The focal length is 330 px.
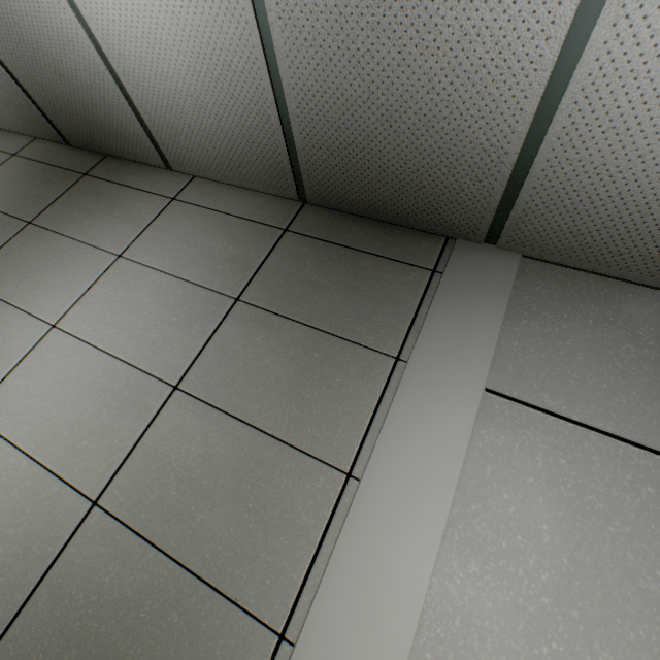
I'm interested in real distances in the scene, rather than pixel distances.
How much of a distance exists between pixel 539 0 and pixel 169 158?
1979 millimetres

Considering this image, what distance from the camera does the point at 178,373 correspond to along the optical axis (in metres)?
1.45

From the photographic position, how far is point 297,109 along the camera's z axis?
1.41 metres

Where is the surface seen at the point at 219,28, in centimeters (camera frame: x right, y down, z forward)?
(-43, -116, 127)

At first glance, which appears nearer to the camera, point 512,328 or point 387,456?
point 387,456

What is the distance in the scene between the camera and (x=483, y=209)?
4.63 feet

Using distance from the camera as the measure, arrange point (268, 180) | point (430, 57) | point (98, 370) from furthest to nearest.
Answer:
point (268, 180) → point (98, 370) → point (430, 57)

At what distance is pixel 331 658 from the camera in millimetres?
926

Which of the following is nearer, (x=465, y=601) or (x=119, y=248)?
(x=465, y=601)

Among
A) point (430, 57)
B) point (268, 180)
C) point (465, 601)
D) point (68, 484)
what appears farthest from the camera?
point (268, 180)

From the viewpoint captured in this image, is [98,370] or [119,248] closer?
[98,370]

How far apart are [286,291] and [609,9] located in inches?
52.6

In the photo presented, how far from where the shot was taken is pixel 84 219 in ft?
6.73

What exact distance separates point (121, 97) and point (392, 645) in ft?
8.79

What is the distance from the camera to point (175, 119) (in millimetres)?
1764

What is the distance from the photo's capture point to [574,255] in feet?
4.59

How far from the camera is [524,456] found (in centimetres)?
114

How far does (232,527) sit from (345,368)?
0.70 m

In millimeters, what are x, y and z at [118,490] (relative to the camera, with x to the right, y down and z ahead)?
(-795, 602, 1238)

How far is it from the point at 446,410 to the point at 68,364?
1684 millimetres

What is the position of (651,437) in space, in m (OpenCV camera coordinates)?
(1.09, 0.37, 1.12)

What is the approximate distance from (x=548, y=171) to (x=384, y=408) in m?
1.04

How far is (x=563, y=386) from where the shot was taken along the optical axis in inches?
48.7
